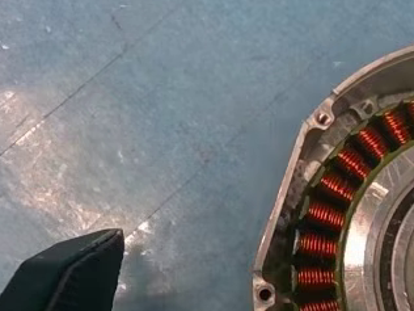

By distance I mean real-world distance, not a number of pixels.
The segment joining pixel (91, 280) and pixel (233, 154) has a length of 2.2 inches.
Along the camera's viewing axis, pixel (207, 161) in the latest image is 5.0 inches out.
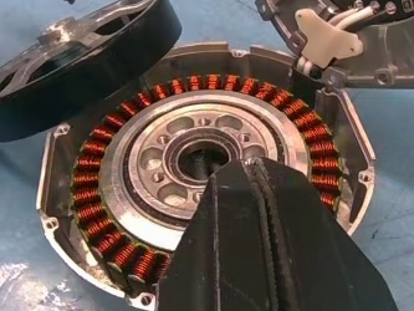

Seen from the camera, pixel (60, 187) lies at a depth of 5.9 inches.
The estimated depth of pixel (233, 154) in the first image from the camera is 5.0 inches.
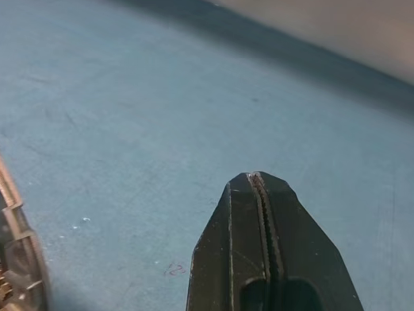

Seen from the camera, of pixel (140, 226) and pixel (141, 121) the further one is pixel (141, 121).
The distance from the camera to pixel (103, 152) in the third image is 10.3 inches.
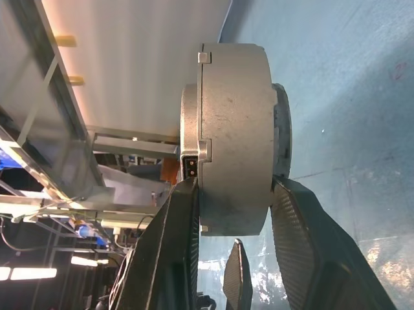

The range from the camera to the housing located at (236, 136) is 3.4 inches.
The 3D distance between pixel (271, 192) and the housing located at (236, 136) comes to 0.9 inches.
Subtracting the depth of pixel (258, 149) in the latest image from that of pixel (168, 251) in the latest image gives -1.0 inches.
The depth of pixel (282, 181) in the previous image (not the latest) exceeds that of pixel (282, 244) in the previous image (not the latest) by 0.8 inches.
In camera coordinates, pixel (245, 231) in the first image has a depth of 4.8 inches.
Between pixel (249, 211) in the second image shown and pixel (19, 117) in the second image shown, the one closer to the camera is pixel (249, 211) in the second image shown.
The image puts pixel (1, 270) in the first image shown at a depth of 4.6 inches.
